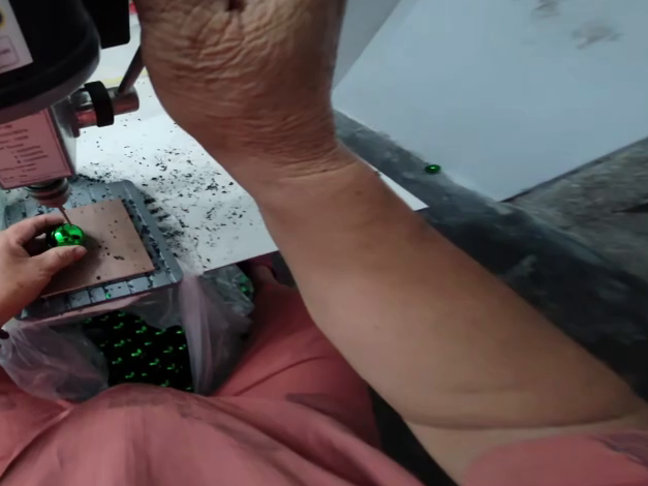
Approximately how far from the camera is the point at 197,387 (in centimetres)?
42.0

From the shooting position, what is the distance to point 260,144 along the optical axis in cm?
11.4

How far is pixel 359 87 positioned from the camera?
1484mm

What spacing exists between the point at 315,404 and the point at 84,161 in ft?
1.467

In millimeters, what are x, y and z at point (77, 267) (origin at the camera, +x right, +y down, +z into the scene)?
(-195, 40, 251)

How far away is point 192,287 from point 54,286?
139mm

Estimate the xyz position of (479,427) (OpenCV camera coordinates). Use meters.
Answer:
(0.051, 0.098, 0.210)

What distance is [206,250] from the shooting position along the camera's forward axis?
350 mm

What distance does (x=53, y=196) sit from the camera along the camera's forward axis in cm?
15.3

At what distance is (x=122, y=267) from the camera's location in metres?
0.271

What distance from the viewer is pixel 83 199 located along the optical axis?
0.955 ft

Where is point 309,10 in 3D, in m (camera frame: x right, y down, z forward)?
(0.001, -0.078, 0.089)

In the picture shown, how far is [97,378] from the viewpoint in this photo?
0.362 metres

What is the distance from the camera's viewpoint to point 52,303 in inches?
9.44
